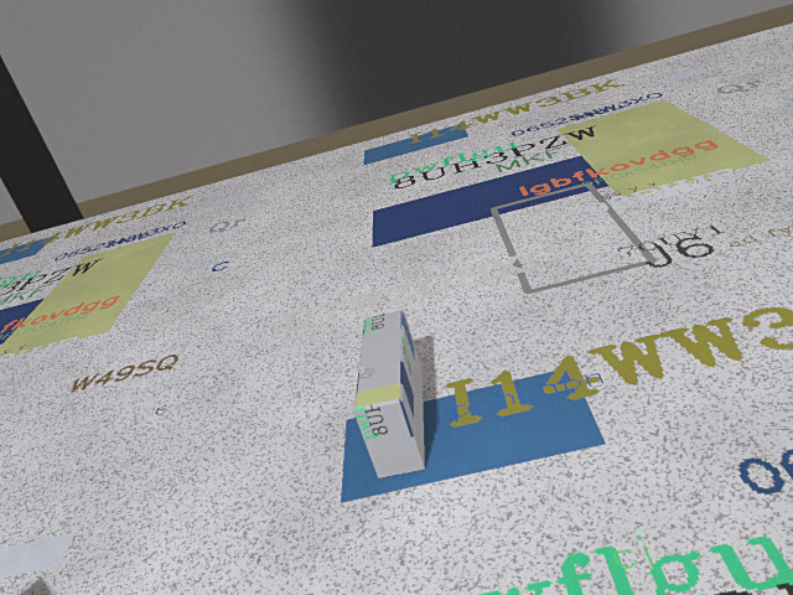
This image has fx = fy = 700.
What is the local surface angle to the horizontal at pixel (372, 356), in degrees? 0°
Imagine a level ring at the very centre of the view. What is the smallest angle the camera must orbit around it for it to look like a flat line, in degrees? 27°
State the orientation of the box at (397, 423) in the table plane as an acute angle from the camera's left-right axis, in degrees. 89°
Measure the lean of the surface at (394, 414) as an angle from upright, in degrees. 0°
